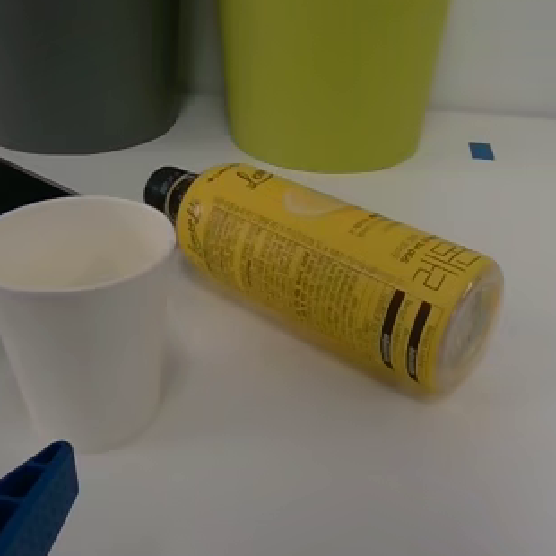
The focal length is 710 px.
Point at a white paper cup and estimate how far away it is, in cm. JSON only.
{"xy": [79, 311], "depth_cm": 23.4}
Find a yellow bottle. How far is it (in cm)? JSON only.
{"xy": [418, 311], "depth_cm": 28.7}
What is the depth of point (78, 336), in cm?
24.1
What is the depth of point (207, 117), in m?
0.623
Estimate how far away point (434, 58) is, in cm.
54.1
